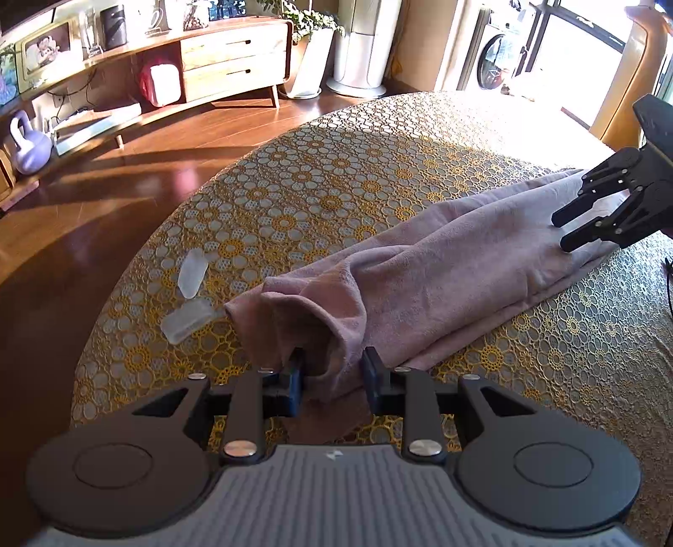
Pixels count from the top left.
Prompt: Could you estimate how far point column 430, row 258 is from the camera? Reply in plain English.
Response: It's about 20.8 centimeters away.

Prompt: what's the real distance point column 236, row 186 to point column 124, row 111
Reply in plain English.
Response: Just about 118.2 centimeters.

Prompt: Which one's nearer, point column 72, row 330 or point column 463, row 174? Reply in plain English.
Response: Point column 463, row 174 is closest.

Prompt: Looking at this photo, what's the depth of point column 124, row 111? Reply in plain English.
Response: Roughly 93.6 centimeters from the viewpoint.

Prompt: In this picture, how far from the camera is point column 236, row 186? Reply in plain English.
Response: Maybe 27.0 centimeters.

